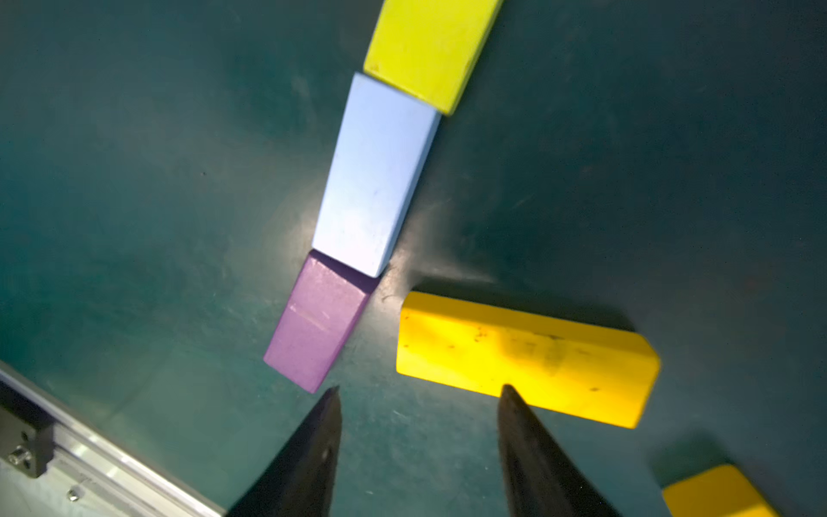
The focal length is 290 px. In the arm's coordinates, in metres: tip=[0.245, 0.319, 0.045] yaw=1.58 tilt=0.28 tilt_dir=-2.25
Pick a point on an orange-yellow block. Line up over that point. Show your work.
Orange-yellow block: pixel (716, 494)
Where the gripper would land: (426, 369)
Gap right in the picture ~ 0.114 m
Gap up in the picture ~ -0.042 m
Picture right, in the arm's axes = (cos(yaw), sin(yaw)) = (cos(1.58), sin(1.58)) = (-0.009, 1.000)
Picture up, in the arm's axes = (-sin(yaw), cos(yaw)) = (-1.000, -0.009)
Move = gap right * picture right + gap up * picture up = 0.114 * (-0.009, 1.000) + (-0.042) * (-1.000, -0.009) = (0.041, 0.114) m
Goal = tip + move = (0.245, 0.319) + (0.041, 0.114) = (0.286, 0.433) m
Distance to move = sqrt(0.041**2 + 0.114**2) = 0.121 m
Lined up before the move (within 0.02 m)? 0.121 >= 0.02, so no
